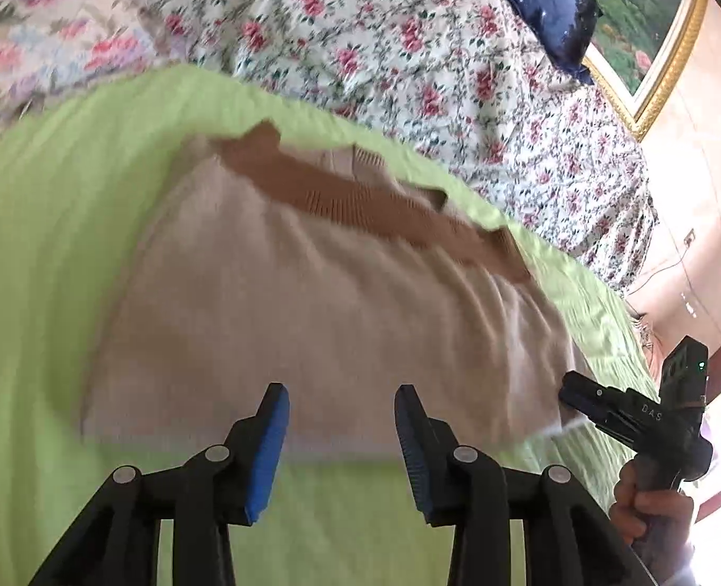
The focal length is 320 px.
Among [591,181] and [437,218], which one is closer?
[437,218]

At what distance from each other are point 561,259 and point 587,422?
1.396ft

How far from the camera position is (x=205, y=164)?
214mm

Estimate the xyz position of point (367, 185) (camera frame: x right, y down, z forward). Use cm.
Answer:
(0.8, -11.4, 33.1)

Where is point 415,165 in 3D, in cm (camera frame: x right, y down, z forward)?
(8.6, -19.5, 46.6)

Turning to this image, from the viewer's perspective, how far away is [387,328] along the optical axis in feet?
0.752

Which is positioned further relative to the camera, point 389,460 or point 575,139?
point 575,139

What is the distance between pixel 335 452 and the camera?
0.153 metres

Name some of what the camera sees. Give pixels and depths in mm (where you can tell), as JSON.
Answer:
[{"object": "floral quilt", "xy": [400, 50], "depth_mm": 371}, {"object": "lime green sheet", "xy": [22, 297]}, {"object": "beige knit sweater", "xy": [326, 323], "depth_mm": 209}, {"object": "dark blue pillow", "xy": [547, 3]}]

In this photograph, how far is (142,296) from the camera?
145 mm

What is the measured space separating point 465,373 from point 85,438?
244 mm

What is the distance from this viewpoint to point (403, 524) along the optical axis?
0.454ft

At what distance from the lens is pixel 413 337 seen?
0.233 meters

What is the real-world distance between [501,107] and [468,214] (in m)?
0.198

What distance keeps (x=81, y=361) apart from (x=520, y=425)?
12.19 inches

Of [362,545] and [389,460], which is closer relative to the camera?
[362,545]

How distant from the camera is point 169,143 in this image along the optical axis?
0.245 metres

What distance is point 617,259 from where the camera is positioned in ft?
2.360
